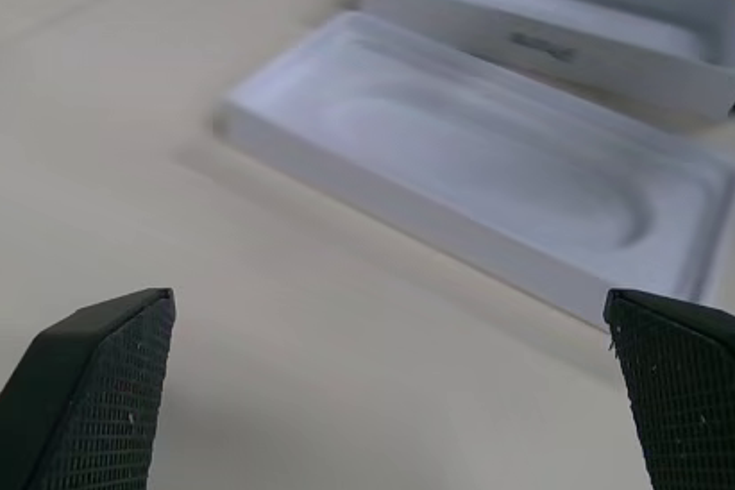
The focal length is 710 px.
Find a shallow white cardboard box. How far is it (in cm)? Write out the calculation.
Position in the image: (544, 186)
Edges: (252, 79), (718, 262)
Apparent size = sqrt((718 - 252)^2 + (262 - 79)^2) = 501 px
True size: about 18.1 cm
Depth = focal length * true size / apparent size = 710 * 18.1 / 501 = 25.7 cm
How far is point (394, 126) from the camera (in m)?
0.271
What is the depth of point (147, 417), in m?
0.088
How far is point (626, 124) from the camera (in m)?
0.283
